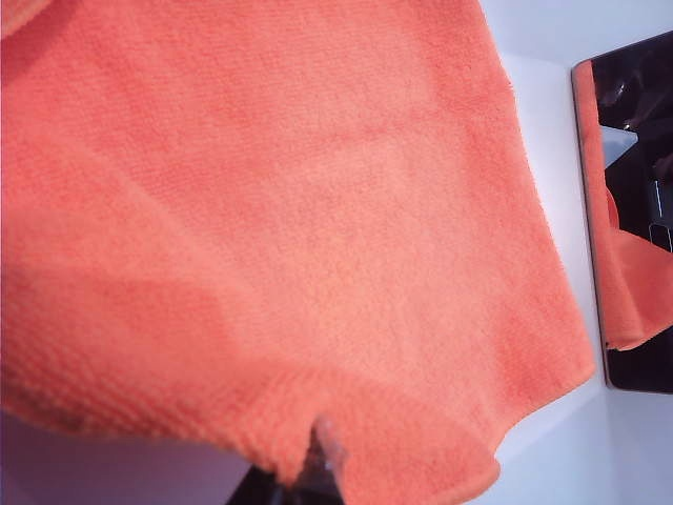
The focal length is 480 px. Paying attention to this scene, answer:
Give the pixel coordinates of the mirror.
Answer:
[639, 209]

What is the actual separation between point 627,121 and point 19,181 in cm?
29.1

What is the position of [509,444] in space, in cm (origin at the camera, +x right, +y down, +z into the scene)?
(8.4, 9.7, 24.1)

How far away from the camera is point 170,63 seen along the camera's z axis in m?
0.170

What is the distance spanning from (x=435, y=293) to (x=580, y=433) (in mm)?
135

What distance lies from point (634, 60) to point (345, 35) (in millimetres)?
174

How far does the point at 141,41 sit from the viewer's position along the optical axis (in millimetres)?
165

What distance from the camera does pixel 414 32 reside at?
229mm

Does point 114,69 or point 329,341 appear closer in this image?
point 114,69

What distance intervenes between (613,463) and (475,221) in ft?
0.577

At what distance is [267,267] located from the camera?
0.590 ft

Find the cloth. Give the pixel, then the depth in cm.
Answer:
(294, 209), 18.8 cm

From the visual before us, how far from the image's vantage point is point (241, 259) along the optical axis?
0.573 feet

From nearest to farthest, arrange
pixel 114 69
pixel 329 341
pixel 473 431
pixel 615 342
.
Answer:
pixel 114 69, pixel 329 341, pixel 473 431, pixel 615 342

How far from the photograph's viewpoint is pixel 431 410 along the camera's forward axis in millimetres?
202

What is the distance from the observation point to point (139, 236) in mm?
150

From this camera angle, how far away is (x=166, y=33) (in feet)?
0.558

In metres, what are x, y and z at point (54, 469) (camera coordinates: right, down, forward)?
(-0.085, 0.064, 0.140)

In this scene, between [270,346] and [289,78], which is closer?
[270,346]
